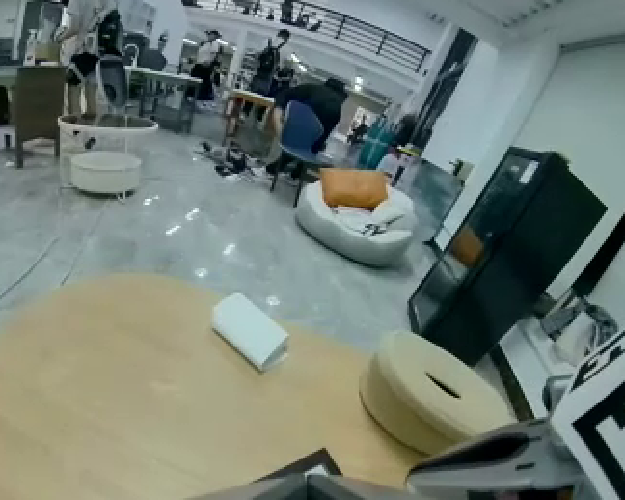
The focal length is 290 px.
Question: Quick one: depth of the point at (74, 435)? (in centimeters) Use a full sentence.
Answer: The point at (74, 435) has a depth from the camera of 19.8 centimeters.

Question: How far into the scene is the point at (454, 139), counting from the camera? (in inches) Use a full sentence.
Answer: From the lens, the point at (454, 139) is about 151.1 inches away.

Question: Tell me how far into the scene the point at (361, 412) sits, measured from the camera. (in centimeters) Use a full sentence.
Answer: The distance between the lens and the point at (361, 412) is 36.3 centimeters.

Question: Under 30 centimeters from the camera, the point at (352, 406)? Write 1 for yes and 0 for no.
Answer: 0

